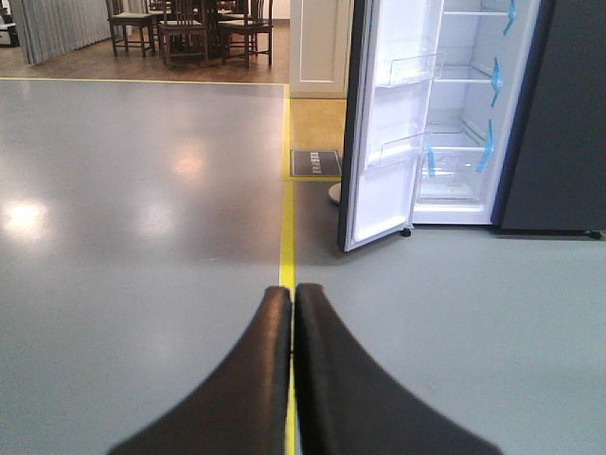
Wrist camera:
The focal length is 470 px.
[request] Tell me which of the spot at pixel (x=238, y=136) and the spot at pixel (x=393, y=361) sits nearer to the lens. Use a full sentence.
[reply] Of the two, the spot at pixel (x=238, y=136) and the spot at pixel (x=393, y=361), the one nearest the camera is the spot at pixel (x=393, y=361).
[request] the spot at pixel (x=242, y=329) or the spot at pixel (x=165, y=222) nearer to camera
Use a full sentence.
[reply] Measured from the camera, the closer of the spot at pixel (x=242, y=329) and the spot at pixel (x=165, y=222) is the spot at pixel (x=242, y=329).
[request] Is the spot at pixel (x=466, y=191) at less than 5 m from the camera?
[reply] Yes
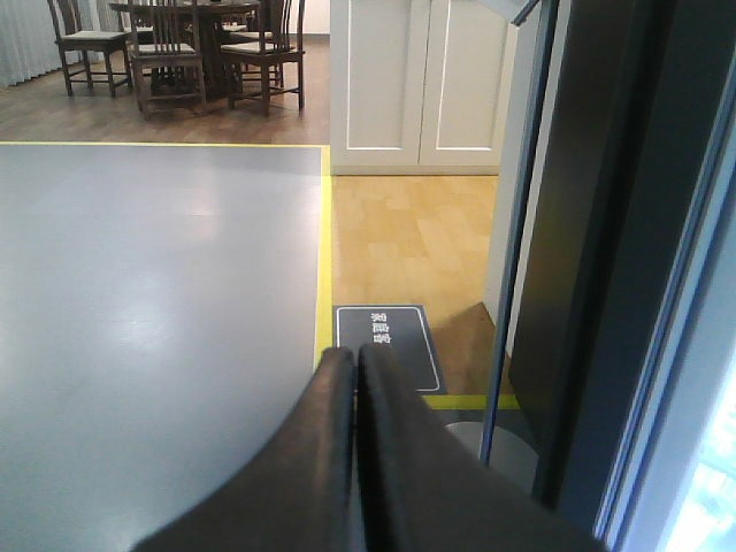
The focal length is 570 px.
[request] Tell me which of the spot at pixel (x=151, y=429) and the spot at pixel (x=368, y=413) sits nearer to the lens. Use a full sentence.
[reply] Of the two, the spot at pixel (x=151, y=429) and the spot at pixel (x=368, y=413), the one nearest the camera is the spot at pixel (x=368, y=413).
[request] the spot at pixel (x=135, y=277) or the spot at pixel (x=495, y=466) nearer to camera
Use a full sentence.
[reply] Measured from the camera, the closer of the spot at pixel (x=135, y=277) and the spot at pixel (x=495, y=466) is the spot at pixel (x=495, y=466).
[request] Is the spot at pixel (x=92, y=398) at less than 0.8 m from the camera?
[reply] No
